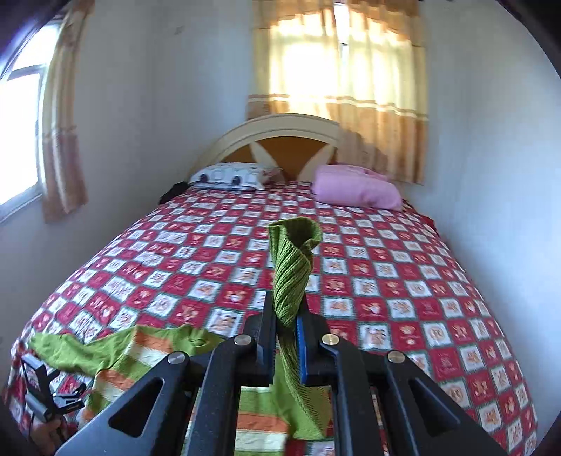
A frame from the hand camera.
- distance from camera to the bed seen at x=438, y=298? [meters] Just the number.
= 0.539
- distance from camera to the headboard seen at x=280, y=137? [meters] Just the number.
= 1.565
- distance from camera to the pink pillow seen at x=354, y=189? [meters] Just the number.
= 1.191
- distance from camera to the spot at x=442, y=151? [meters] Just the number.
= 1.398
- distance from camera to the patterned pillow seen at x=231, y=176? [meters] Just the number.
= 1.421
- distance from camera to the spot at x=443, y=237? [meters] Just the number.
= 1.745
